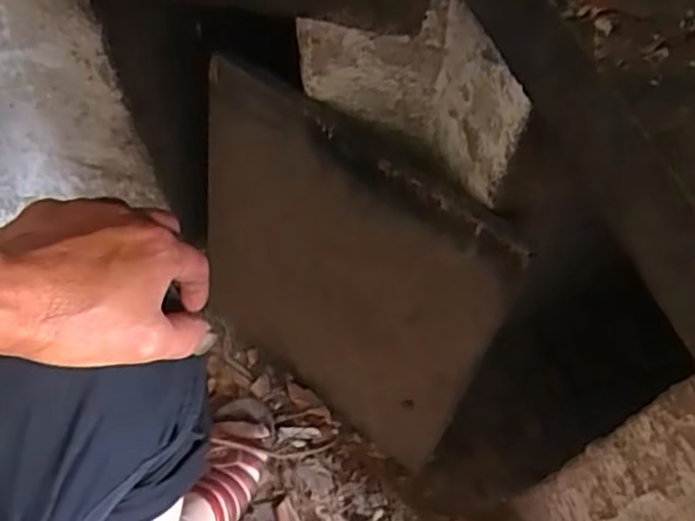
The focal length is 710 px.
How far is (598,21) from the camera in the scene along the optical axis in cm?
24.3

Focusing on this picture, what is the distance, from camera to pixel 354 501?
67.3 cm

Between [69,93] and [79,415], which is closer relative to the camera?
[79,415]

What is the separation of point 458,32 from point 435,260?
0.154 metres

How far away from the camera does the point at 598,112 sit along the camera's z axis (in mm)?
247

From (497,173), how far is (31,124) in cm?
40.0

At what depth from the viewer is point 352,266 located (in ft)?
1.837

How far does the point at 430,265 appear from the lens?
49.3 cm

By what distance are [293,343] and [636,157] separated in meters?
0.506

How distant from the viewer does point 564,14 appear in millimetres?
248

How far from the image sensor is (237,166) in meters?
0.596

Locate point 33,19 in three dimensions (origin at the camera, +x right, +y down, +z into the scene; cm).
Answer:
(-20.9, -16.0, 47.2)

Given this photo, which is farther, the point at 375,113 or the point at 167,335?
the point at 375,113

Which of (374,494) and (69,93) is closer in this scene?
(69,93)

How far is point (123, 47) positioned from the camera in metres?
0.501

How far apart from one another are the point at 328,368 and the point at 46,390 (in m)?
0.397

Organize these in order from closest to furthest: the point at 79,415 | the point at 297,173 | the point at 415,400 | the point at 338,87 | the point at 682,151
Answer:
the point at 682,151, the point at 79,415, the point at 338,87, the point at 297,173, the point at 415,400

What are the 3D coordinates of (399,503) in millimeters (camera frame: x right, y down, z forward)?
(49, 231, 675)

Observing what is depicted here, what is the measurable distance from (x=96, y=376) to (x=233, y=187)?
330mm

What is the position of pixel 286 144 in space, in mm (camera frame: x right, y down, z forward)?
(-45, -85, 522)

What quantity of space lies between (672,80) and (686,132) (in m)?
0.021

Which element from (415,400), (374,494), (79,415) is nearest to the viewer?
(79,415)

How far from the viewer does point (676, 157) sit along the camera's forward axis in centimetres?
22.3
